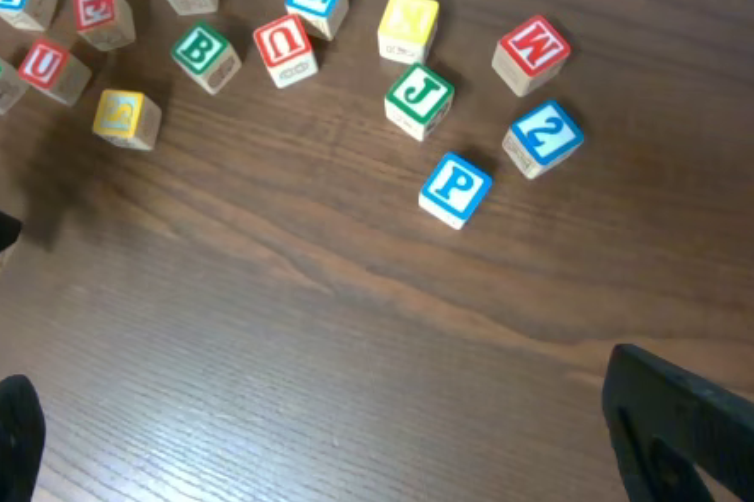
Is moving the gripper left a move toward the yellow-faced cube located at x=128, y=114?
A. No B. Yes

B.

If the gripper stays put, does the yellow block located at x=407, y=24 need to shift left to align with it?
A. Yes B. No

A.

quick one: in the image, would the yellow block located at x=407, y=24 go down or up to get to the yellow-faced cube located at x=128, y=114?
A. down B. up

A.

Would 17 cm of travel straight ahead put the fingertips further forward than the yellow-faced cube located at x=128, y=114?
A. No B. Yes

A.

